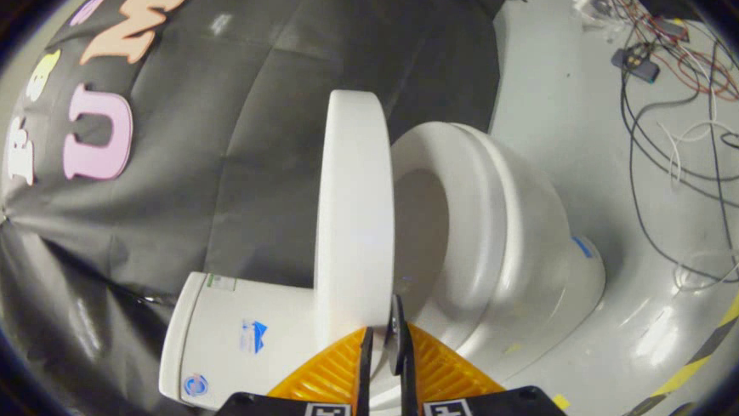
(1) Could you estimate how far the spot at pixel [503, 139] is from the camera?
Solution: roughly 70.1 cm
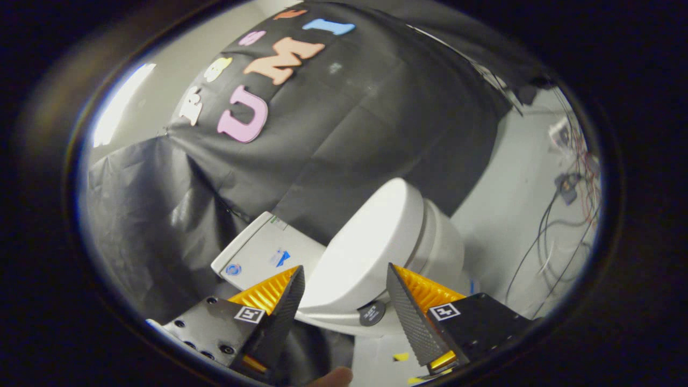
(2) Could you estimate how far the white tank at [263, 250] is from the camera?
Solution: roughly 48.7 cm
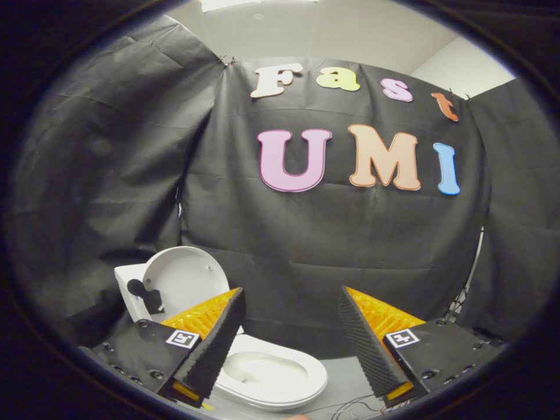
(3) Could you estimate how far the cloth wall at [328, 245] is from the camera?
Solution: roughly 69.5 cm
